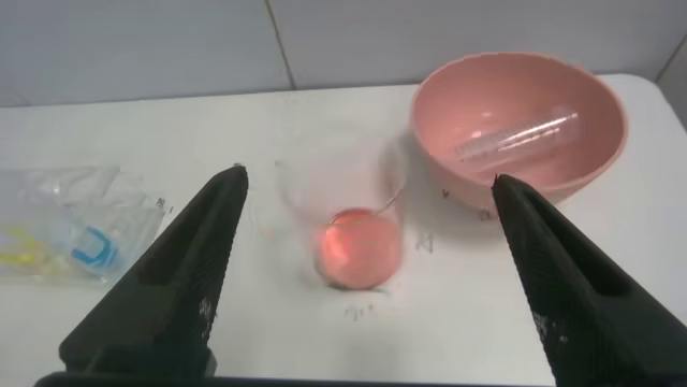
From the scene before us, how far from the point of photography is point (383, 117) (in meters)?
0.379

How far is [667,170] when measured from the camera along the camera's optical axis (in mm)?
294

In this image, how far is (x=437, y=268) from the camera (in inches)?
10.79

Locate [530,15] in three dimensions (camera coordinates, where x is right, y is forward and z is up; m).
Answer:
(0.182, 0.330, 0.174)

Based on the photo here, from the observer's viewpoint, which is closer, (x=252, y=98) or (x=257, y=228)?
(x=257, y=228)

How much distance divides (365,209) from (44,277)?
30.7 cm

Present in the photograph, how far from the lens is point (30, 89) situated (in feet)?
1.552

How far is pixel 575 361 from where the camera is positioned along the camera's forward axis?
0.079 metres

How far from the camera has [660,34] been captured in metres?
0.331

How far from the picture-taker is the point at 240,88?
0.440 meters

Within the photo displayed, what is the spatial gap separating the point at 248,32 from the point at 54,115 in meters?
0.323

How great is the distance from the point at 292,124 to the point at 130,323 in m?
0.346

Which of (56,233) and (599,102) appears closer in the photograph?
(599,102)

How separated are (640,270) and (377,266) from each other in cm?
19.1

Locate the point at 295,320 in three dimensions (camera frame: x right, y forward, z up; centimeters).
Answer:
(-3.5, 26.7, -9.5)

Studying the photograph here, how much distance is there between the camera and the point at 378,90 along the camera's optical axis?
0.406 m
